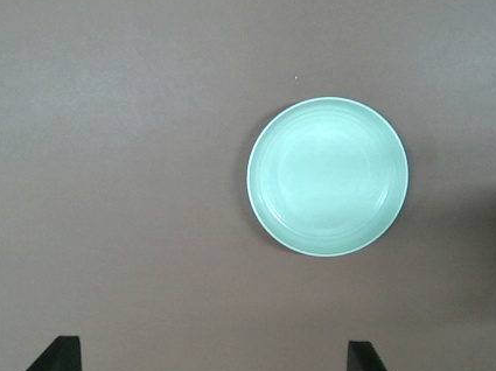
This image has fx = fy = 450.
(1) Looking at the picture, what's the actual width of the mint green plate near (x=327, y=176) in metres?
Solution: 0.184 m
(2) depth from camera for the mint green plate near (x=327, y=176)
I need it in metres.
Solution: 0.538 m
